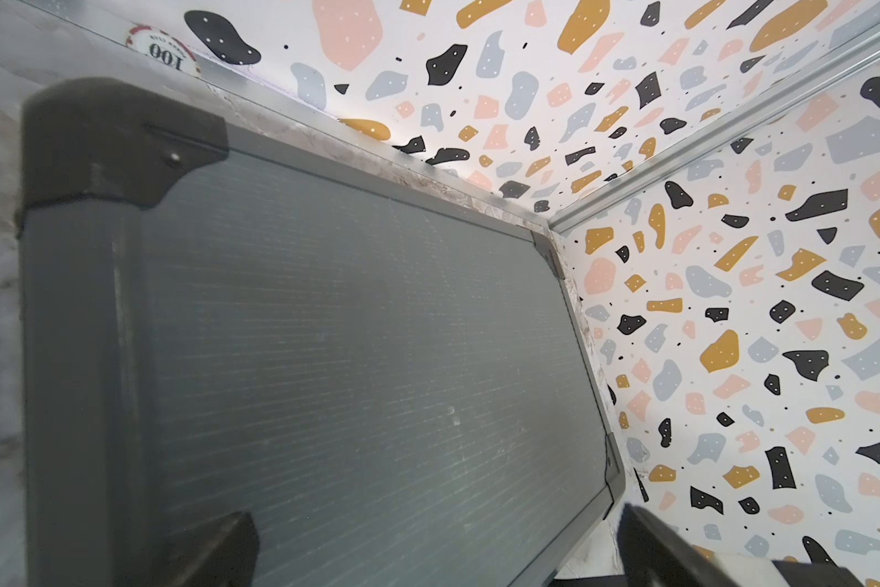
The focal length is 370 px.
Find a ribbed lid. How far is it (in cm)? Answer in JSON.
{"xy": [372, 347], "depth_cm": 14.5}
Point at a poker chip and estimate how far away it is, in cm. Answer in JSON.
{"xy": [165, 54], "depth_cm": 23.9}
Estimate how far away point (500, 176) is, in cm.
51.4
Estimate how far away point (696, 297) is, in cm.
56.6
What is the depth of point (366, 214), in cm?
16.5
